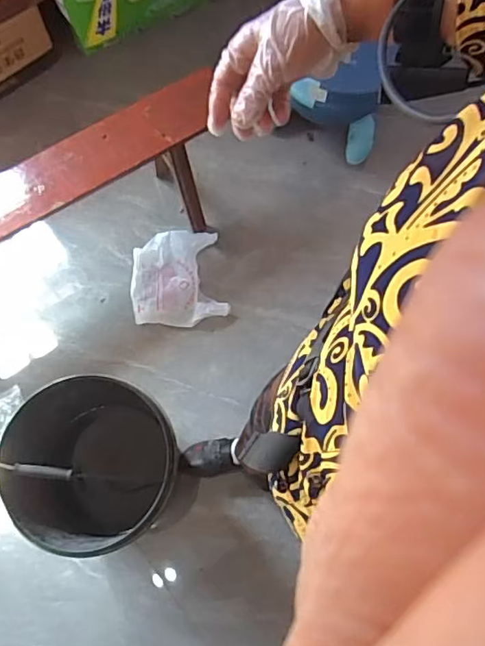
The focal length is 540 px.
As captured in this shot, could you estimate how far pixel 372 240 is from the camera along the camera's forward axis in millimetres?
268

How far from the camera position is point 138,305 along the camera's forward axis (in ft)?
4.575

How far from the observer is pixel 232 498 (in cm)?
124.2

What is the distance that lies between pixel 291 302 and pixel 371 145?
0.492 metres

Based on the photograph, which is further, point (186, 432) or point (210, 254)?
point (210, 254)

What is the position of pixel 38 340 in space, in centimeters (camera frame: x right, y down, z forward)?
(-52.0, 5.1, 136.2)

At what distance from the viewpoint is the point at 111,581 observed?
46.71 inches

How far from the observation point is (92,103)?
1725 mm

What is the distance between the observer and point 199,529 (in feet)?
4.026

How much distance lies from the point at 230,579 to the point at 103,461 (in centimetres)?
39.8

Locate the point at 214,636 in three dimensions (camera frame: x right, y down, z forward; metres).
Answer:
(-0.062, 0.703, 1.142)

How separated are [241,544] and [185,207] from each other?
2.849 feet

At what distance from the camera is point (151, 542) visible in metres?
1.223

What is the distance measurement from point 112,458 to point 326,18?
947 mm

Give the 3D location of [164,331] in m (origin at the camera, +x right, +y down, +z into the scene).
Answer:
(-0.202, 0.029, 1.387)

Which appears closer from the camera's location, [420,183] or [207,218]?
[420,183]

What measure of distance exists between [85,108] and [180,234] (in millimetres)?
622

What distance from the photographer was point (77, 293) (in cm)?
141.7

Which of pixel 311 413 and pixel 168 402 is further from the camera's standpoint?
pixel 168 402

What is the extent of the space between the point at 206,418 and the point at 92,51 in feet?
3.804

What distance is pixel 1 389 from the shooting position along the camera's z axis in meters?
1.313

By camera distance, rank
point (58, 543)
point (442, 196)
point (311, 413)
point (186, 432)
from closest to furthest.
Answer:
1. point (442, 196)
2. point (311, 413)
3. point (58, 543)
4. point (186, 432)

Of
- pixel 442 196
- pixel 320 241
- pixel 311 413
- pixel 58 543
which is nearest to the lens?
pixel 442 196
